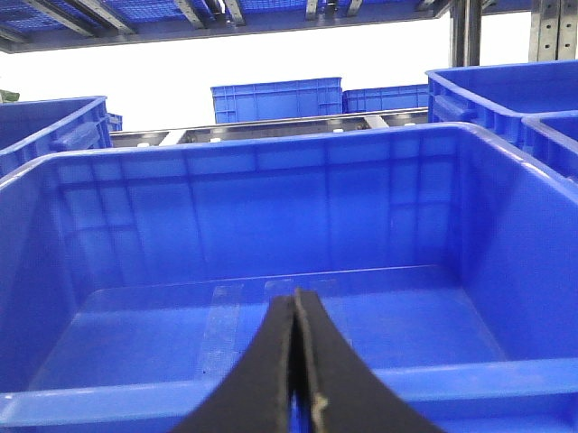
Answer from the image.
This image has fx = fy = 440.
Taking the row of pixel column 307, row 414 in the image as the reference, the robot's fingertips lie above it.
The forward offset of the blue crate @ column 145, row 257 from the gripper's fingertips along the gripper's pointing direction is 33.5 cm.
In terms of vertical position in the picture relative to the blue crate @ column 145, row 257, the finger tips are further down.
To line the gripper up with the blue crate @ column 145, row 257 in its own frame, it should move 15.8 cm to the left and 15.1 cm down.
